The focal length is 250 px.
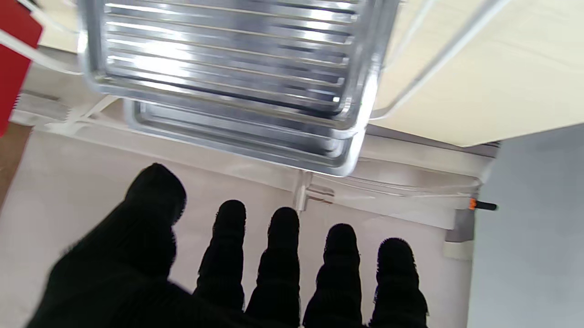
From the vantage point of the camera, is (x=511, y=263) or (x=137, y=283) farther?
(x=511, y=263)

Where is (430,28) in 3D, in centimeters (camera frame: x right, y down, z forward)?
(15.4, -14.5, 25.4)

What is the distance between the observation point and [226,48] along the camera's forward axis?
20.1 cm

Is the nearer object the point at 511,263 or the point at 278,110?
the point at 278,110

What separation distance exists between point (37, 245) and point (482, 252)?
32.86 inches

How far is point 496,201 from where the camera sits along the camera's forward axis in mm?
552

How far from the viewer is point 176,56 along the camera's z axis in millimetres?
212

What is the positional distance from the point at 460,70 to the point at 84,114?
23.49 inches

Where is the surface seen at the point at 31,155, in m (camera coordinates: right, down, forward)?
(-0.456, -0.026, 0.448)

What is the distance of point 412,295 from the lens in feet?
0.347

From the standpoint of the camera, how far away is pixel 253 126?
0.741 feet

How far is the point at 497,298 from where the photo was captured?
0.447m

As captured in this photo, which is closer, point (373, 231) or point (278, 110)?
point (278, 110)

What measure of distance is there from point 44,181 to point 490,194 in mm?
911

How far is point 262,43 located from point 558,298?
2.011 feet

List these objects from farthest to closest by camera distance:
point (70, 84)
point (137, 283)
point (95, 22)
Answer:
point (70, 84) > point (95, 22) > point (137, 283)

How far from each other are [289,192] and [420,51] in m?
0.310

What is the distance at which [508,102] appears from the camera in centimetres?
34.4

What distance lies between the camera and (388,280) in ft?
0.373

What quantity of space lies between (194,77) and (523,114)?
0.460 meters

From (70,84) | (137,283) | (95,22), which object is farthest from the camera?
(70,84)

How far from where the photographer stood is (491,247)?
19.41 inches

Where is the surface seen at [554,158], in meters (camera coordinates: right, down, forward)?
(0.622, -0.025, 0.556)
